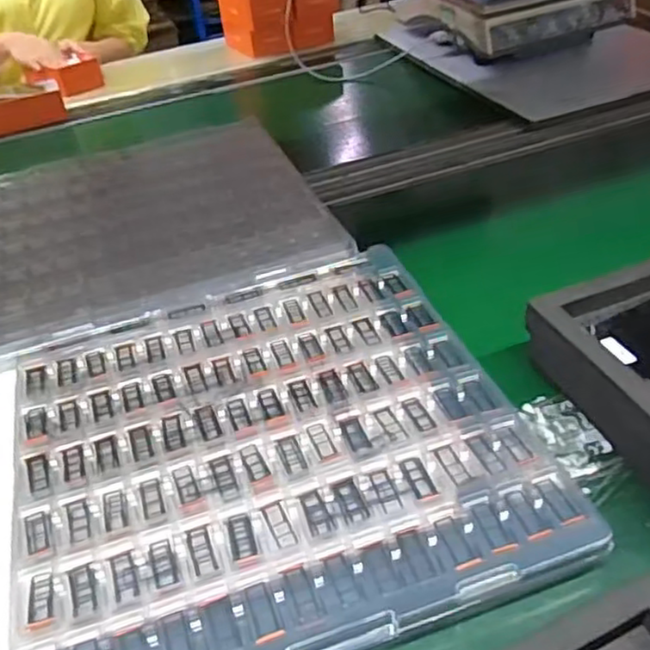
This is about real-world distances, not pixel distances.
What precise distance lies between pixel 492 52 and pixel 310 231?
0.590 metres

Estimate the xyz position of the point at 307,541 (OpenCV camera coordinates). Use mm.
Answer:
(-12, 152, 456)

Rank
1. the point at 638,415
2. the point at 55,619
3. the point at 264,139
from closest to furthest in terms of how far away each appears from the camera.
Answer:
the point at 55,619 < the point at 638,415 < the point at 264,139

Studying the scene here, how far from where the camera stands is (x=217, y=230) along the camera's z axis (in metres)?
0.745

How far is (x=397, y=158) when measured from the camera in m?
0.967

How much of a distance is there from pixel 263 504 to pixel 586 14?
1.082 metres

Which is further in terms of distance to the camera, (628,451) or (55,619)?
(628,451)

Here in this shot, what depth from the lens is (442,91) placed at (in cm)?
120.5

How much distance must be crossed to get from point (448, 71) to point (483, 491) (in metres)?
0.945

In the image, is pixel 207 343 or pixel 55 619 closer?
pixel 55 619

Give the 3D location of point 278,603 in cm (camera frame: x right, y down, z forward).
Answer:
(-3.1, 18.2, 42.3)

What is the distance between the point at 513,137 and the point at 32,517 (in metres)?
0.836

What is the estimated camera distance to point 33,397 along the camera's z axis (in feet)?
1.907

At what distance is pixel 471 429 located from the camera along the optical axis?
20.53 inches

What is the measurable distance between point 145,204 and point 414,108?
0.661m

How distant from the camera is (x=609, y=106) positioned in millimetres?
1027

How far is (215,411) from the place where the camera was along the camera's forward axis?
556 mm

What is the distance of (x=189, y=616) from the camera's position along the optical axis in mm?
418

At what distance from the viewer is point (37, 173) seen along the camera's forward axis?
91.0 centimetres

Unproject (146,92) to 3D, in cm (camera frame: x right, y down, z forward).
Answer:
(-34.5, -44.9, 127.2)

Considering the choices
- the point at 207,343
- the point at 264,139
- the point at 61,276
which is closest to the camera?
the point at 207,343

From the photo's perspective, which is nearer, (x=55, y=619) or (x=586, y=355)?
(x=55, y=619)

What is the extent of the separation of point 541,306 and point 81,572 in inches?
16.59
